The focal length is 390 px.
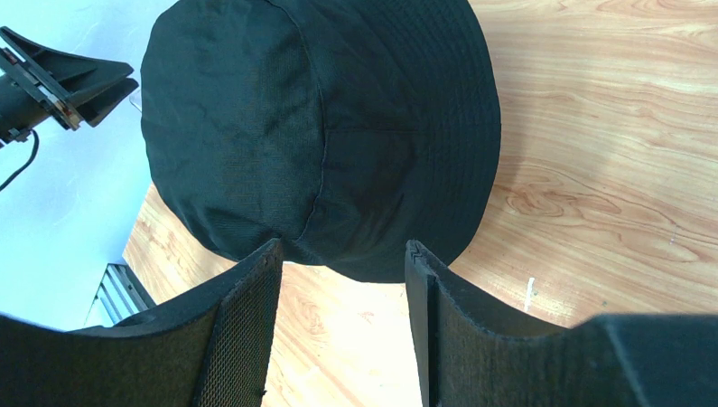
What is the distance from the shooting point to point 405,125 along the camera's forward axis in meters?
0.219

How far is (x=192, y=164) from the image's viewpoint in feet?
0.670

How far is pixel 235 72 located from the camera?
18.5 centimetres

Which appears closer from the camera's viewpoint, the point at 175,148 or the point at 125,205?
the point at 175,148

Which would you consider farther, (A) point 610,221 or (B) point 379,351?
(B) point 379,351

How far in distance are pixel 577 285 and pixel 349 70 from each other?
228mm

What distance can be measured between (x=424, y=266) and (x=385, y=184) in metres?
0.107

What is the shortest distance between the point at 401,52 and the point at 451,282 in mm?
174

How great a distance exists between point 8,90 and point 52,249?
431 millimetres

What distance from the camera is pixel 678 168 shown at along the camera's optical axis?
10.29 inches

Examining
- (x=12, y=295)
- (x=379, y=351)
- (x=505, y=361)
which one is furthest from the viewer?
(x=12, y=295)

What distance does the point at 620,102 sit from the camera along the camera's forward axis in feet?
0.958

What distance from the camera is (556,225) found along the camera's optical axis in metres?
0.301

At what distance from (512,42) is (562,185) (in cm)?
14.7

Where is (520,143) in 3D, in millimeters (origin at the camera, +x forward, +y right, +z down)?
(333, 139, -52)

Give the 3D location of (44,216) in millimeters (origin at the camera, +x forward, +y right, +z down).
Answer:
(706, -576, 24)

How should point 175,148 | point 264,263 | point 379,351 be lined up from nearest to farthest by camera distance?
point 264,263
point 175,148
point 379,351

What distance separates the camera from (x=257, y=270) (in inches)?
4.36

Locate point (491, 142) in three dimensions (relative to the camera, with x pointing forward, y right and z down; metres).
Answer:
(0.257, 0.088, -0.041)

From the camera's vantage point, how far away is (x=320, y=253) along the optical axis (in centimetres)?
21.7

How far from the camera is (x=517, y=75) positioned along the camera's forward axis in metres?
0.348

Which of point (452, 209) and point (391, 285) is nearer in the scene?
point (452, 209)

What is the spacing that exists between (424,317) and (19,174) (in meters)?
0.824
